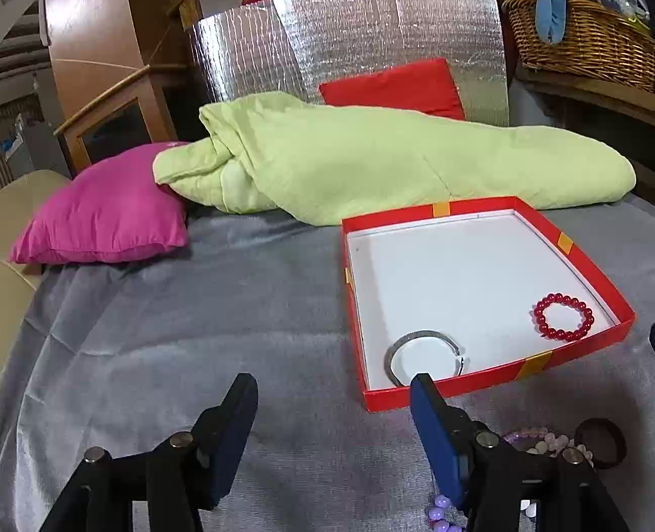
farther one between the red box at (579,277) and the silver foil panel at (347,44) ... the silver foil panel
d_depth(the point at (338,81), the pink cushion at (104,211)) ... 41.3 cm
lens-to-green quilt at (382,160) distance ... 42.7 cm
more distant of the point at (403,309) / the red cushion at (392,87) ... the red cushion at (392,87)
depth difference (the point at (119,150) farther than the point at (361,273)) ... 44.2 cm
